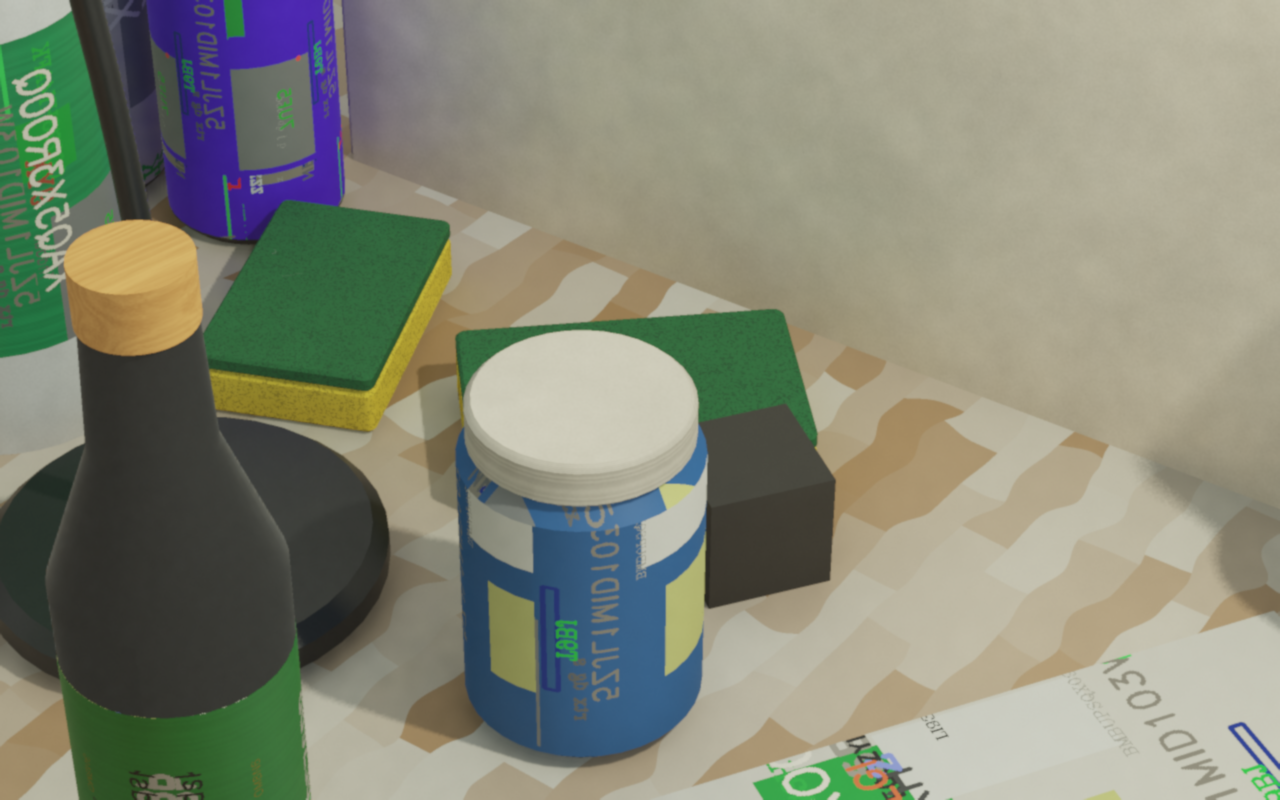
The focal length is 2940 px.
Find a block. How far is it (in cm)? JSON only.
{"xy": [764, 507], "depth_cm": 90.8}
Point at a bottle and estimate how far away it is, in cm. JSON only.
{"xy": [166, 553], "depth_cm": 69.8}
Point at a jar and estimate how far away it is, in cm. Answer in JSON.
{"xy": [582, 542], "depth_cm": 81.4}
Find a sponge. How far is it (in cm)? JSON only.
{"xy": [327, 314], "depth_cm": 100.9}
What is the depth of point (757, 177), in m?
1.019
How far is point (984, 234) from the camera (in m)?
0.976
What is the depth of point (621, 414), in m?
0.821
